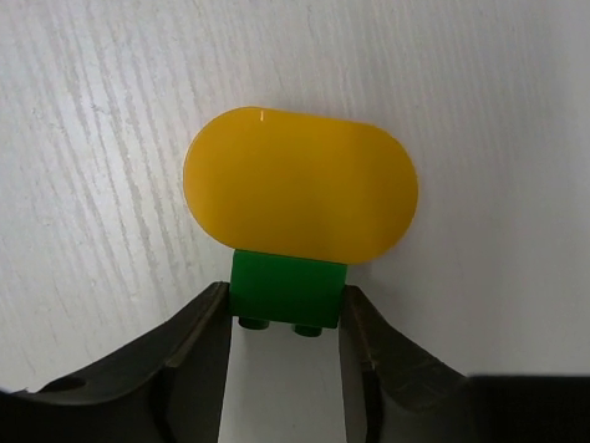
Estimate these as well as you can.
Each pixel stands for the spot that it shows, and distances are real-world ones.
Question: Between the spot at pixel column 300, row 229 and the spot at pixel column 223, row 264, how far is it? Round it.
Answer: 4 cm

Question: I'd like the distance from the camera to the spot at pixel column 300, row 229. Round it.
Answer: 13 cm

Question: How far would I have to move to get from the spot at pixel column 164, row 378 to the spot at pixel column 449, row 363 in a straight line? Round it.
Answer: 13 cm

